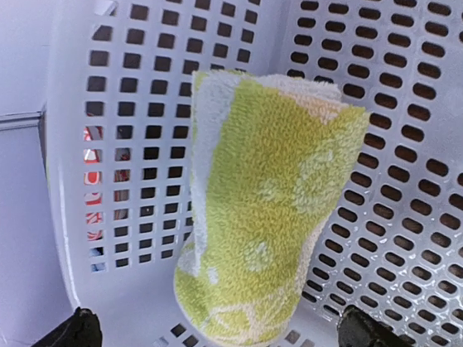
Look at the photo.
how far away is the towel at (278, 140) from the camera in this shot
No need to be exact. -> From where the picture was taken, the towel at (278, 140) is about 8 cm away.
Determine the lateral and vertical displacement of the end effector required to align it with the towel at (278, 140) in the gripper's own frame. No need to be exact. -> To center the towel at (278, 140) on the tool axis, the gripper moves 2 cm to the right and 6 cm up.
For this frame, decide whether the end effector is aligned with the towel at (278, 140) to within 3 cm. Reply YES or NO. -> NO
